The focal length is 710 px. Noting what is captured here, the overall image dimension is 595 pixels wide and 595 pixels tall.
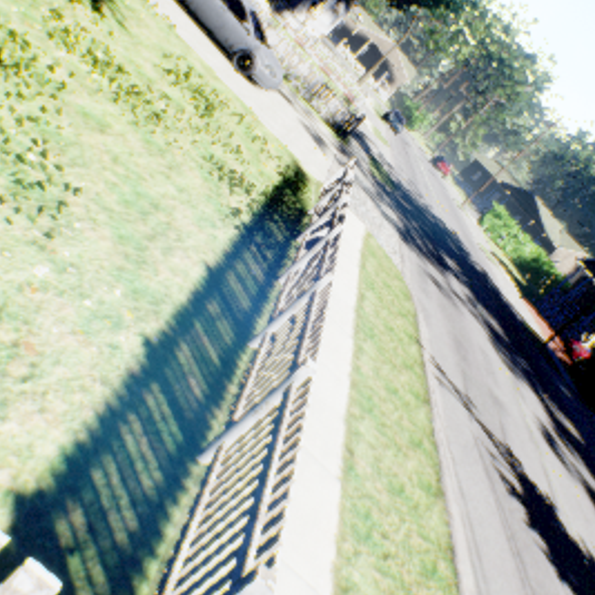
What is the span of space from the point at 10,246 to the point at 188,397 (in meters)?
2.06

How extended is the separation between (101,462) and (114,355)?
124cm

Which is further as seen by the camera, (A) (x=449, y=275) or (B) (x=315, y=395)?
(A) (x=449, y=275)

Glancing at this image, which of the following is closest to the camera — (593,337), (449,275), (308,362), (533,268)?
(308,362)

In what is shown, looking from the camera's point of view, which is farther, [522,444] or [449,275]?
[449,275]

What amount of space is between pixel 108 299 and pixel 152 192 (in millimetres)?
3014

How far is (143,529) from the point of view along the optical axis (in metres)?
5.28

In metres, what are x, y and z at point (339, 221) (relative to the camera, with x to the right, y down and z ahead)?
(0.72, -1.26, 11.43)

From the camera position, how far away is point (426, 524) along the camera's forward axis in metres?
8.78

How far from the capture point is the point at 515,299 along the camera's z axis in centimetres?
4049

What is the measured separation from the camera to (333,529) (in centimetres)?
704

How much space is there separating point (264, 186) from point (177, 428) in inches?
342

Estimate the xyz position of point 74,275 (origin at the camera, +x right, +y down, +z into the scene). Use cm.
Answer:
(-203, -24, 682)

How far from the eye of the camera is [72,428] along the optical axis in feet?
17.8

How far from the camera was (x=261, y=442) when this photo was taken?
555 centimetres

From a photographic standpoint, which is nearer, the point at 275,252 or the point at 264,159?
the point at 275,252

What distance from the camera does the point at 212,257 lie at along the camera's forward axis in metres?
9.69

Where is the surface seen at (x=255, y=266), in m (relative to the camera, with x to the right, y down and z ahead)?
(-0.59, -0.51, 10.72)

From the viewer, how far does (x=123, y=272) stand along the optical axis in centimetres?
755

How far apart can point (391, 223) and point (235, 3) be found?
854cm

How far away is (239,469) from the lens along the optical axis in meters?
5.47

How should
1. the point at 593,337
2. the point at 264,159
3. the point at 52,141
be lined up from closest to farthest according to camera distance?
the point at 52,141 → the point at 264,159 → the point at 593,337

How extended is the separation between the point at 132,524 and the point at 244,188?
861cm
